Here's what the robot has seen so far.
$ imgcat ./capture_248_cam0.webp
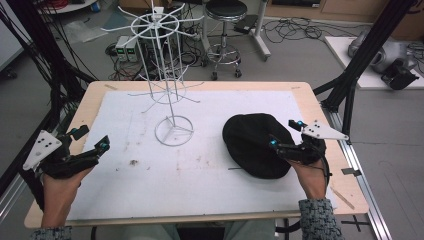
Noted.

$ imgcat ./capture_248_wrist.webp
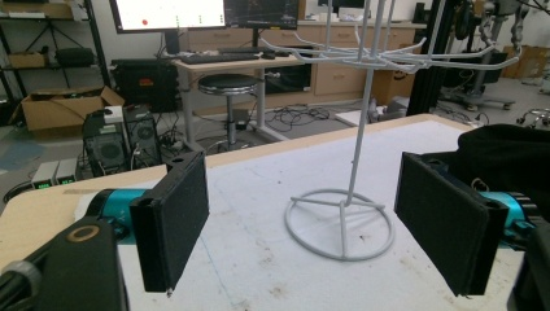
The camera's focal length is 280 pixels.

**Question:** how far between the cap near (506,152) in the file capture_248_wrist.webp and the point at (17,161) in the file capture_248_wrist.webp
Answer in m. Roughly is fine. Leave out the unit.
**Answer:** 2.5

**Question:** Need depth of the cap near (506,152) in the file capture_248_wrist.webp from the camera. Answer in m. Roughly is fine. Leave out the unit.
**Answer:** 0.4

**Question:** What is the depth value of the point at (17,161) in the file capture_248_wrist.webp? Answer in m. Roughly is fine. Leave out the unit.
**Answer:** 1.8

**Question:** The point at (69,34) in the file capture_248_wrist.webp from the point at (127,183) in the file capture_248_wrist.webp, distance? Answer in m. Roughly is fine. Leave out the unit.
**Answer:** 2.8

